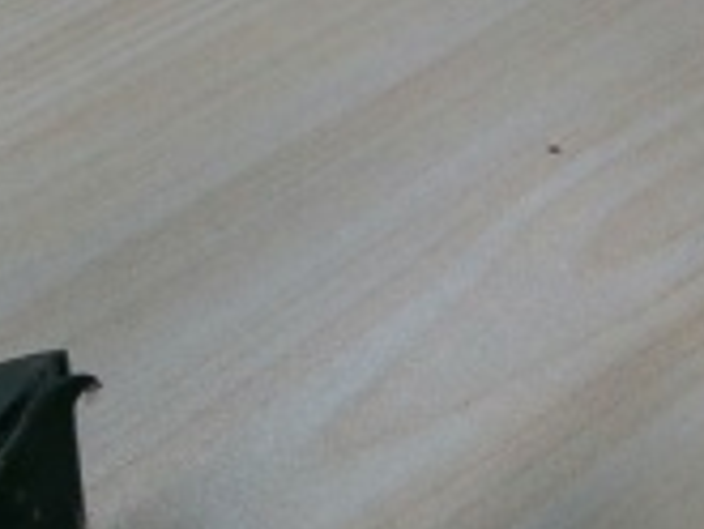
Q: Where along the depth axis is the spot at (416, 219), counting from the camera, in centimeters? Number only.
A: 14.3
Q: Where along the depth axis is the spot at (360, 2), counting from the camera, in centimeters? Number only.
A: 16.6
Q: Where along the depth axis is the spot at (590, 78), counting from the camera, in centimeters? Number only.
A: 16.0
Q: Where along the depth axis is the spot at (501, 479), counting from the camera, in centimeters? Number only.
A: 12.2
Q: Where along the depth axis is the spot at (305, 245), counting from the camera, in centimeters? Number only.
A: 13.9
